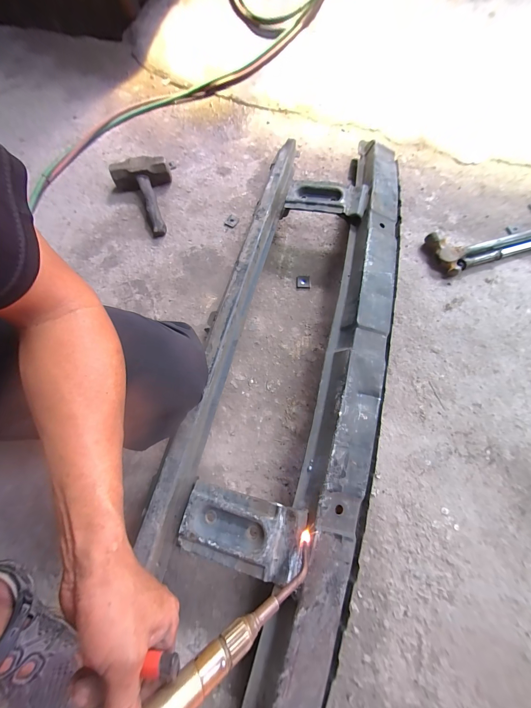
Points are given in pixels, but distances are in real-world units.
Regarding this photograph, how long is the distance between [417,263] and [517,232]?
28.3 centimetres

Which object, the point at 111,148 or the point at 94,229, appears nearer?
the point at 94,229

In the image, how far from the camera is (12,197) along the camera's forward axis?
0.188 meters

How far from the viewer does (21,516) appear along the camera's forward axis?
1.593 feet

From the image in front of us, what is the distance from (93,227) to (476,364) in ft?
3.400

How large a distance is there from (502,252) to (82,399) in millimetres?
914

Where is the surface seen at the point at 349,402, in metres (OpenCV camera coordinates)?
(0.141, 0.081, 0.415)

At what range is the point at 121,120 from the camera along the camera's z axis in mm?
821

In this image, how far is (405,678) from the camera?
0.387 metres

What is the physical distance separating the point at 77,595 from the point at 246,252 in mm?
561

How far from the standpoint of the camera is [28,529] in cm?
47.6

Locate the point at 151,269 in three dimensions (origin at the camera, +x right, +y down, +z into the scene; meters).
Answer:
(-0.302, -0.225, 0.657)

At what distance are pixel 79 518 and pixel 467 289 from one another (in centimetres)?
82.4

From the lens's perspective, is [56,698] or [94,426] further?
[56,698]

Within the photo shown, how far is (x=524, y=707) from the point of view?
0.371m

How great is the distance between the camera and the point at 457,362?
55.3 cm

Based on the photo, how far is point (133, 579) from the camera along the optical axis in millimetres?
206

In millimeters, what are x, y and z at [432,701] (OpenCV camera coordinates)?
(255, 528, 377)

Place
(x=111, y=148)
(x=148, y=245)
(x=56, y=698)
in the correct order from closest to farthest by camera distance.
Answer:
(x=56, y=698) → (x=148, y=245) → (x=111, y=148)

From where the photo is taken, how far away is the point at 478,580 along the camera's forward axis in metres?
0.422

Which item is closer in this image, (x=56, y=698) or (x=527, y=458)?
(x=56, y=698)

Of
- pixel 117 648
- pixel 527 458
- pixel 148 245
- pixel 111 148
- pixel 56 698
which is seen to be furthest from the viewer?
pixel 111 148

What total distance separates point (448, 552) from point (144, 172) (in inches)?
44.11
